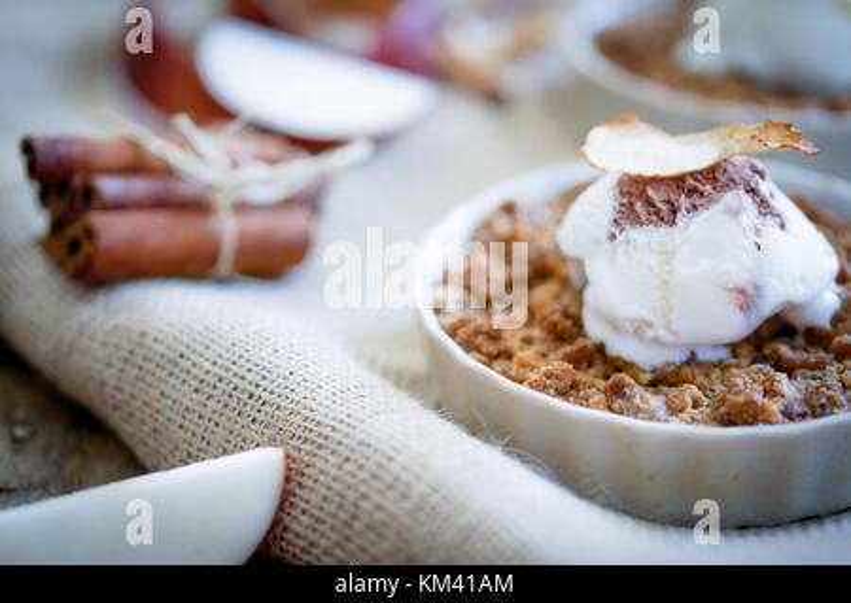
The twine tied around cinnamon sticks at (241, 172) and the scoop of vanilla ice cream at (696, 273): distance? I need it in centimetres. No need to be exact. Write numbers in words.
Fourteen centimetres.
What's the depth of the bundle of cinnamon sticks at (157, 212) in this frame? I need it in centimetres. No need to be exact. Write numbers in words.
Thirty-seven centimetres.
What's nearer the camera in this picture, the twine tied around cinnamon sticks at (241, 172) or the dried apple slice garnish at (683, 148)?
The dried apple slice garnish.
Which one's further back, the cinnamon stick at (129, 154) or the apple slice at (307, 86)?
The apple slice.
how about the scoop of vanilla ice cream at (696, 273), is it farther than 70 centimetres from the camera
No.
Is the distance from the camera to point (740, 33) greater than the distance to point (827, 310)?
Yes.
I'd like the distance from the camera to point (681, 511). I need it in centimetres. No need to be exact. Write numbers in words.
Thirty centimetres.
